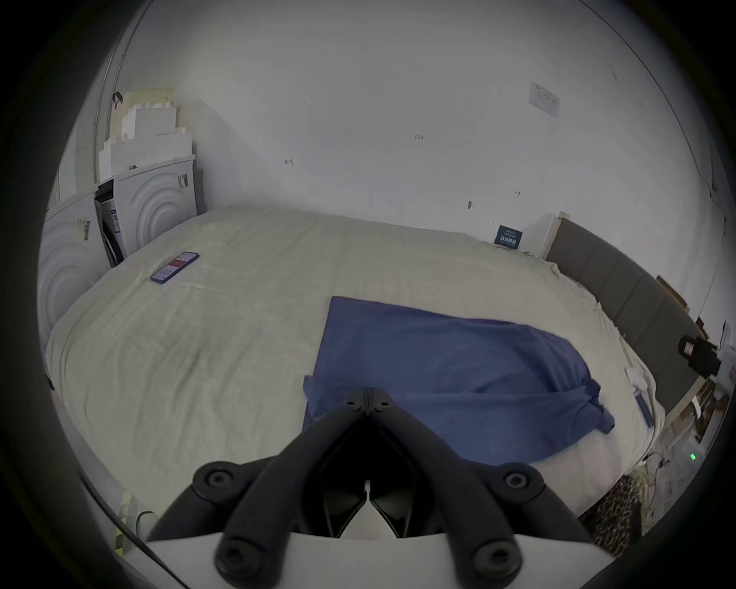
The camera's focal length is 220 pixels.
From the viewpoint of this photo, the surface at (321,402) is 27.7 centimetres away.
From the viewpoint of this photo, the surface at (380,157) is 93.6 centimetres away.
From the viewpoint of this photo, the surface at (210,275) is 47.0 centimetres away.
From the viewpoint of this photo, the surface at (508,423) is 26.8 centimetres away.
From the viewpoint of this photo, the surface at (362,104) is 78.0 centimetres away.
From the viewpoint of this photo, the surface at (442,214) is 107.6 centimetres away.
